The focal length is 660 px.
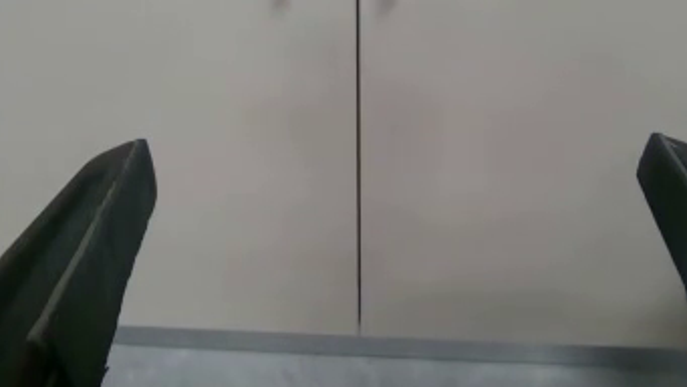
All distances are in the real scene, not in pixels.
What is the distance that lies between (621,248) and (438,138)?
0.239 m

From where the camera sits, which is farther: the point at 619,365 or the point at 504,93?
the point at 619,365

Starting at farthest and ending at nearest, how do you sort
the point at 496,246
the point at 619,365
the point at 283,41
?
the point at 619,365 > the point at 496,246 > the point at 283,41

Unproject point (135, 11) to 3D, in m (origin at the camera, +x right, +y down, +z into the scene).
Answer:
(-0.165, -0.145, 0.524)

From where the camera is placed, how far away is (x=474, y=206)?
0.646 m

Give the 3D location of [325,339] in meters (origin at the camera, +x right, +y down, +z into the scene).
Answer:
(-0.025, 0.194, 0.878)

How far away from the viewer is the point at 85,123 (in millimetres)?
597

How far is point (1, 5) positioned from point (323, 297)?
0.428 meters

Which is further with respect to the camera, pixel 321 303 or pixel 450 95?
pixel 321 303

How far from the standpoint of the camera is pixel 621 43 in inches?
20.53

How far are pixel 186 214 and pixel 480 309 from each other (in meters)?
0.342

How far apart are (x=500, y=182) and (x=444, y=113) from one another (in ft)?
0.317

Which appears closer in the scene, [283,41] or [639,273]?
[283,41]

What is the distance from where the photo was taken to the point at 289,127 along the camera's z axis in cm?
59.5

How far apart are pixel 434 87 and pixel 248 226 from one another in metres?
0.242

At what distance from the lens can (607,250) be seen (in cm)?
67.6

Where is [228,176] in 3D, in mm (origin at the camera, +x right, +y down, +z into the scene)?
(-110, -16, 632)

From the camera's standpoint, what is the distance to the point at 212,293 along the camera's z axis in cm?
74.8

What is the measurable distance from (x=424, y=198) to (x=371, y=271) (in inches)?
4.67

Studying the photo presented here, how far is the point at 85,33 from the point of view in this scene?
538 millimetres

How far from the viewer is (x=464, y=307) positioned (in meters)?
0.750

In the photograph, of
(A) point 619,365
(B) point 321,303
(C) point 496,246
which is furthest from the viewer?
(A) point 619,365

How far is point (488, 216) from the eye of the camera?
0.655m
